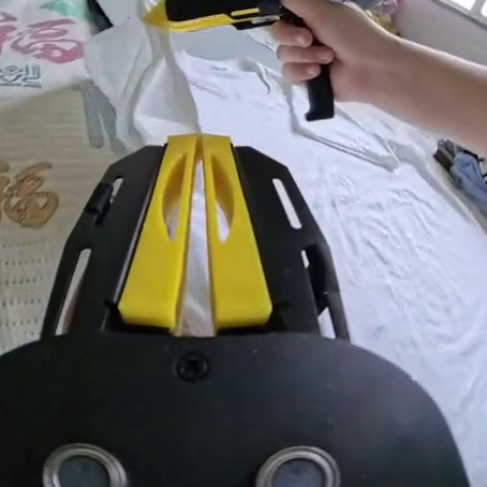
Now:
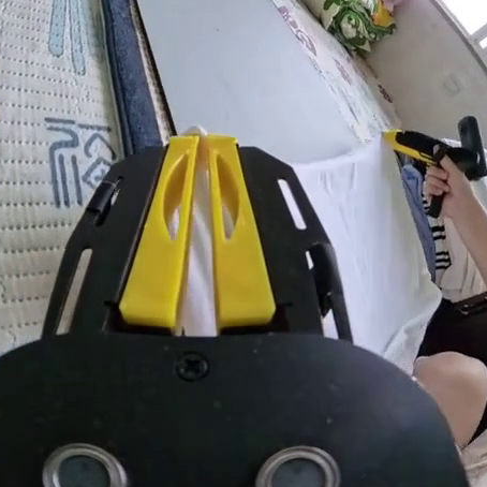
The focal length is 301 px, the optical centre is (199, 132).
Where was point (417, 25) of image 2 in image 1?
[419, 24]
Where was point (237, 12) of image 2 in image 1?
[247, 73]
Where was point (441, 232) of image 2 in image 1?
out of view
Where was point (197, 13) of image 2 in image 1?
[211, 84]
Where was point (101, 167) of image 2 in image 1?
hidden
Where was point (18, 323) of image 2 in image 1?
hidden
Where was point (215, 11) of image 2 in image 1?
[226, 78]
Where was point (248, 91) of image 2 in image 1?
[276, 137]
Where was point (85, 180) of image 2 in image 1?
hidden
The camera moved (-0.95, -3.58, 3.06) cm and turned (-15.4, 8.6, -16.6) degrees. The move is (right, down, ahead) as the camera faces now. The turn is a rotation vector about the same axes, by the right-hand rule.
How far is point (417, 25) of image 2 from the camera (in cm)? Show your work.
Match in image 1: (419, 24)
Lens distortion: too large to triangulate
Depth ≈ 168.5 cm
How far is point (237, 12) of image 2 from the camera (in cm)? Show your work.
Match in image 1: (247, 73)
Lens distortion: too large to triangulate
Depth ≈ 65.7 cm
